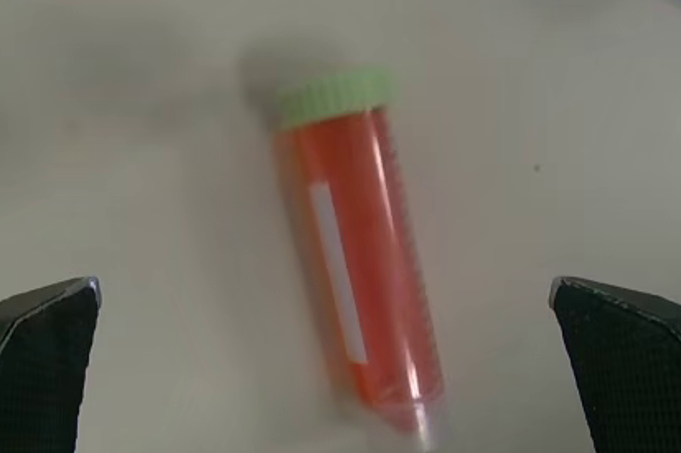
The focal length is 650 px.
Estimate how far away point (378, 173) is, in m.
0.187
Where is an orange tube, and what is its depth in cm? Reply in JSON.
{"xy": [345, 185], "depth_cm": 18.4}
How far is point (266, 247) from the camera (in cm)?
20.3
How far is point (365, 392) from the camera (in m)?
0.194
